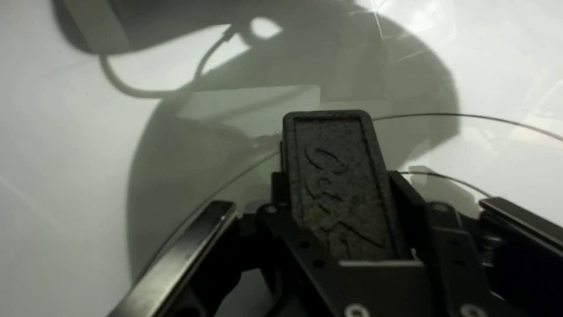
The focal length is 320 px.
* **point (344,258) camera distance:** 129 mm
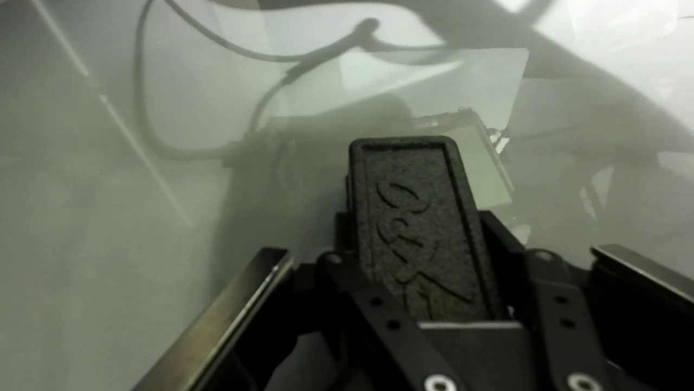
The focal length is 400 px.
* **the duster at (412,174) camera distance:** 170 mm
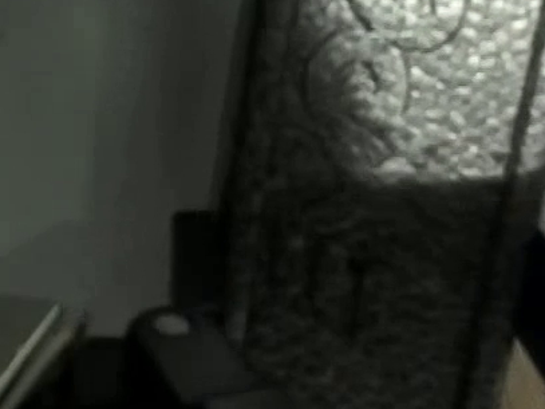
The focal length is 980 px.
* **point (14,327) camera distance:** 117 mm
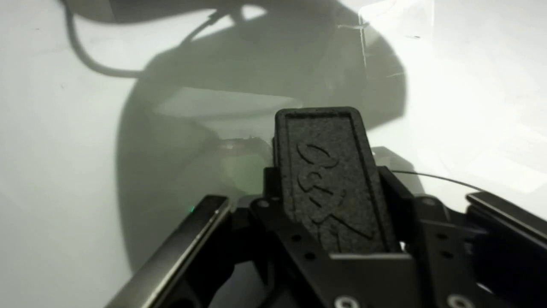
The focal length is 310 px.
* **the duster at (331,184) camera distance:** 144 mm
